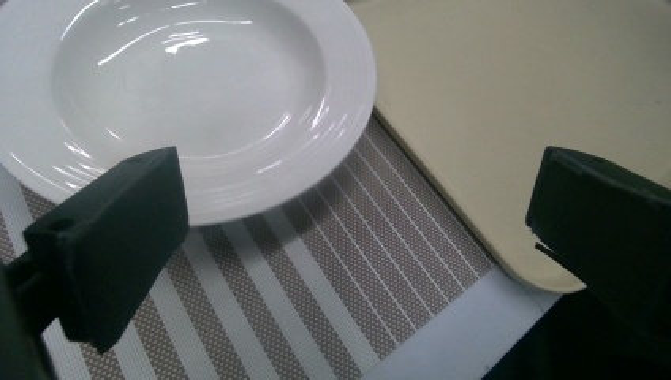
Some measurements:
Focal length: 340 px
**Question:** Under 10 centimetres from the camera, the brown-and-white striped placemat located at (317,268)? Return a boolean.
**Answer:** False

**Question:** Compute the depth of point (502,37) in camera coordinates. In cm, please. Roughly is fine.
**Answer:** 28 centimetres

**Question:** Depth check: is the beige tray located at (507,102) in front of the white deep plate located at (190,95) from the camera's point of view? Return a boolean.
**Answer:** False

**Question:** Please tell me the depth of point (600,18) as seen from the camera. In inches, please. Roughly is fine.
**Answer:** 13 inches

